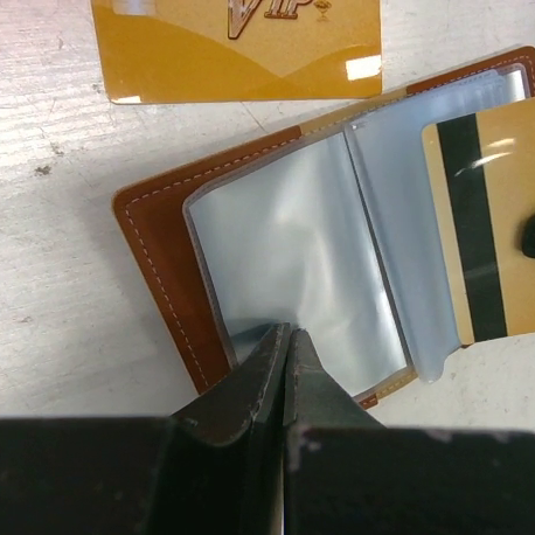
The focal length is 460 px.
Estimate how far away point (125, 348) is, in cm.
13.6
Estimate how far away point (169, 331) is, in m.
0.14
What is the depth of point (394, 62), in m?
0.15
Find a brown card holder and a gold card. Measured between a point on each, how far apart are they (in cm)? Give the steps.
Brown card holder: at (147, 207), depth ~ 13.0 cm
Gold card: at (168, 51), depth ~ 12.4 cm
Gap in the image plane ~ 4.2 cm
Depth gap = 13.0 - 12.4 = 0.6 cm
Total distance = sqrt(gap in the image plane**2 + depth gap**2) = sqrt(4.2**2 + 0.6**2) = 4.2 cm
